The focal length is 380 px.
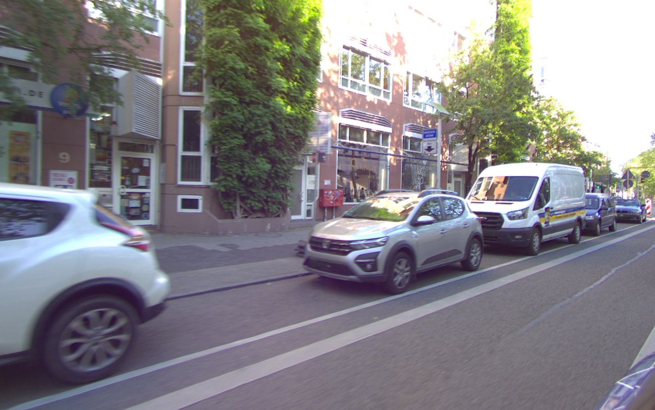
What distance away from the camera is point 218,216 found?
12.0 metres

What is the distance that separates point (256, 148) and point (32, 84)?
5911 mm

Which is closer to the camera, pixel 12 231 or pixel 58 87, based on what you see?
pixel 12 231

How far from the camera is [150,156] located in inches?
471

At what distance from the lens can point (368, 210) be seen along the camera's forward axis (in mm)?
6914

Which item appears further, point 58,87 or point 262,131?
point 262,131

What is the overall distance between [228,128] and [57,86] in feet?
13.8

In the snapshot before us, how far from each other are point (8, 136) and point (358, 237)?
975 centimetres

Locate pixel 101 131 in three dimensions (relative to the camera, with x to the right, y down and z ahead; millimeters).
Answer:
(-6727, -2108, 11223)

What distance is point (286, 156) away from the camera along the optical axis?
1247cm

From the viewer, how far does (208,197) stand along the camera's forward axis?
11.7 m

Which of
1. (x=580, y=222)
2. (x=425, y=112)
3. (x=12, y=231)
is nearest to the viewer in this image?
(x=12, y=231)

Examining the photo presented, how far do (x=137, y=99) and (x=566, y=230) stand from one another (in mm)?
12734

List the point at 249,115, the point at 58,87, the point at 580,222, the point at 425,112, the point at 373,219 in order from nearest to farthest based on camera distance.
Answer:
1. the point at 373,219
2. the point at 58,87
3. the point at 249,115
4. the point at 580,222
5. the point at 425,112

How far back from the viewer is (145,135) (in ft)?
36.5

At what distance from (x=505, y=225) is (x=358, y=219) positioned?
16.2 ft

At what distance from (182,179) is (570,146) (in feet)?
113

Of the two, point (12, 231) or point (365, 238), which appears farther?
point (365, 238)

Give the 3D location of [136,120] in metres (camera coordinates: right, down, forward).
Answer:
(-5.20, -2.21, 10.32)

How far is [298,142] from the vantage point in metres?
13.3

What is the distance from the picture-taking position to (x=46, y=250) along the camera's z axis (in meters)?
2.90

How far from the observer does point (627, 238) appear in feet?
44.1

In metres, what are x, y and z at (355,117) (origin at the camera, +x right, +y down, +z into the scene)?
(1.35, -4.10, 18.54)
